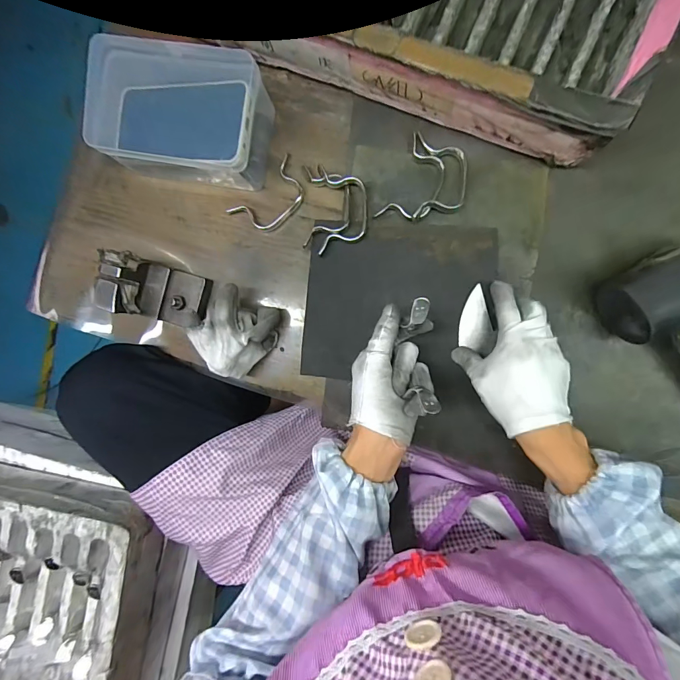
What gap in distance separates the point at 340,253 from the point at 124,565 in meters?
0.43

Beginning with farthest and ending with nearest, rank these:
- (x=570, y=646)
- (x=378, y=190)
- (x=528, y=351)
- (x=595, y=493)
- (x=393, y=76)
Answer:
(x=378, y=190) > (x=393, y=76) > (x=528, y=351) > (x=595, y=493) > (x=570, y=646)

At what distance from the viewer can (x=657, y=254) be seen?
0.37 meters

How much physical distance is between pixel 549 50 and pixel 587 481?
389 mm

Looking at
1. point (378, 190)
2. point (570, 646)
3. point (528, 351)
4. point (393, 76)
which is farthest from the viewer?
point (378, 190)

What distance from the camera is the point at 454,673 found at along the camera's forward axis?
0.570ft

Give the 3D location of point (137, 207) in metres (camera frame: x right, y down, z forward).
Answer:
(-0.252, -0.166, 0.476)

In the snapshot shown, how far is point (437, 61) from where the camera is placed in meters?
0.34

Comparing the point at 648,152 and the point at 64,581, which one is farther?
the point at 64,581

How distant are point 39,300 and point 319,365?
15.41 inches

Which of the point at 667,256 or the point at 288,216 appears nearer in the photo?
the point at 667,256

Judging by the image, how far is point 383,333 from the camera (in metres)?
0.34

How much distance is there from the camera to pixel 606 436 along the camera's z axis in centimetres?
40.5

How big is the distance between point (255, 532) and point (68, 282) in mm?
387

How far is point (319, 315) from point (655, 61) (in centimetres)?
37.0

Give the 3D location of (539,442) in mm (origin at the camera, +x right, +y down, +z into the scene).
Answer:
(167, 86, 320)

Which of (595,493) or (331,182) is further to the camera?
(331,182)

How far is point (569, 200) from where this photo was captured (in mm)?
409

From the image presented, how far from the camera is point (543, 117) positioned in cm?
33.9

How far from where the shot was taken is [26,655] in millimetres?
448

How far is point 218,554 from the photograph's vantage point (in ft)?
1.39

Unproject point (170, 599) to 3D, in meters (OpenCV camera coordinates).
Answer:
(-0.255, 0.392, 0.577)

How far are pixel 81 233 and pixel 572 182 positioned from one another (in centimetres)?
58.1
